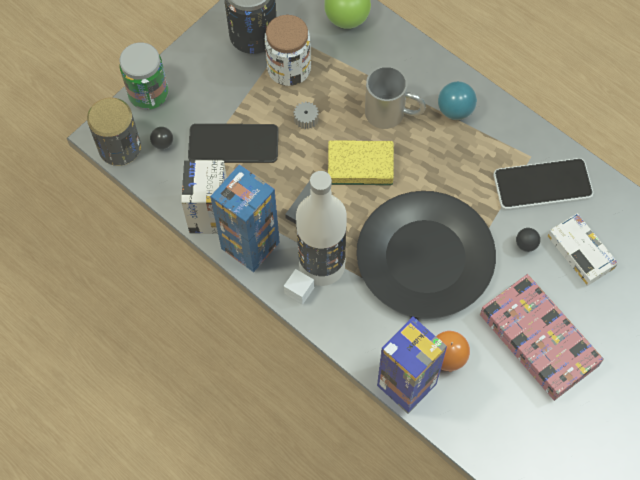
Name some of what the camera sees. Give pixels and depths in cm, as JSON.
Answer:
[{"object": "phone", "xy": [543, 184], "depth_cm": 197.4}, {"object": "ball", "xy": [528, 239], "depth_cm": 189.9}]

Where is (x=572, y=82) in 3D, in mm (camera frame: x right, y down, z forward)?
(604, -376, 2794)

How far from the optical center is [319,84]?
2.069m

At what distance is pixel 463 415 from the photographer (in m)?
1.817

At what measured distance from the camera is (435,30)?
9.378ft

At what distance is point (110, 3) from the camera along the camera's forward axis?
2.900 m

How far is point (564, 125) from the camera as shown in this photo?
108.07 inches

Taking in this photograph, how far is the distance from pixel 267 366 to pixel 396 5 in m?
0.981

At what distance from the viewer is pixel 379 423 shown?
96.51 inches

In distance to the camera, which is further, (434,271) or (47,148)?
(47,148)

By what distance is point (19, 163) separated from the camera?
271.5cm

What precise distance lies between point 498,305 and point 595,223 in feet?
0.793

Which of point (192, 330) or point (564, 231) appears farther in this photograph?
point (192, 330)

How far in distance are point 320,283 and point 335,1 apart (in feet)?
1.693

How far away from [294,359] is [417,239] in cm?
66.5

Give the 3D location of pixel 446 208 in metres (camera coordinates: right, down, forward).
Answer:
(0.211, -0.053, 1.952)

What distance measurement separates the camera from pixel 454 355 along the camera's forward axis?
180.1 cm

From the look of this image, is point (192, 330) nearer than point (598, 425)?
No
